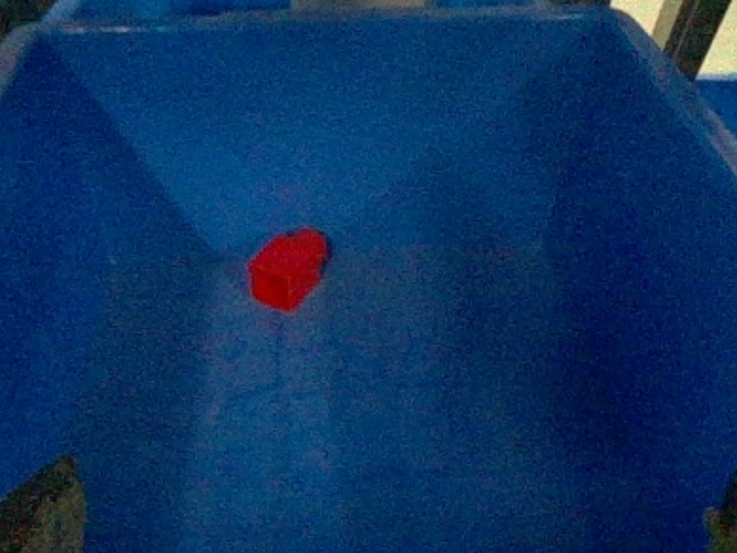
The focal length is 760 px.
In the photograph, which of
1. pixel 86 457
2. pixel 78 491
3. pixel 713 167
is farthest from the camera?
pixel 86 457

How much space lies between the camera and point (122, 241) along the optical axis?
0.52m

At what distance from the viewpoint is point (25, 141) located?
39.0 cm

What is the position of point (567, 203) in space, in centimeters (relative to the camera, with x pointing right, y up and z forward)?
(13.2, 4.9, 51.4)

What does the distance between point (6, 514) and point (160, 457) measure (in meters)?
0.35

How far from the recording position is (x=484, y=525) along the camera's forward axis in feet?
1.27

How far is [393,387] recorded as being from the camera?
1.496ft

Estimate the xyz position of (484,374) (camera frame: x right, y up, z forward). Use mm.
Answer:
(70, -60, 465)

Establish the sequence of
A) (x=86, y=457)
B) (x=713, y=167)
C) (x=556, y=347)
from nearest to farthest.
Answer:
(x=713, y=167)
(x=86, y=457)
(x=556, y=347)

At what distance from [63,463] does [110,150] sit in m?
0.41

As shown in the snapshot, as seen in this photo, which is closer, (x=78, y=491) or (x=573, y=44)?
(x=78, y=491)

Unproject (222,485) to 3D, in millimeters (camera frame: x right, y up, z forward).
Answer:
(-79, -113, 398)

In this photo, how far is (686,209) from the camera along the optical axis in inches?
14.25

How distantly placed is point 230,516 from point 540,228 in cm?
30.5

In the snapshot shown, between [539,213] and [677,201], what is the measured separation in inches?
7.07

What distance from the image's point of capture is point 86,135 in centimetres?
46.3

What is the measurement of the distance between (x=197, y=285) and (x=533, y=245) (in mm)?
243

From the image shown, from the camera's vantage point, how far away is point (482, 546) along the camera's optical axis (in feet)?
1.24

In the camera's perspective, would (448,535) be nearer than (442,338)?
Yes

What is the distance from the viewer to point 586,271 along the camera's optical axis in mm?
483

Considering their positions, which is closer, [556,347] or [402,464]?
[402,464]

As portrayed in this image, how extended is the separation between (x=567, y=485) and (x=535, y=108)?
0.783ft

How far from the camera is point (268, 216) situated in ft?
1.73
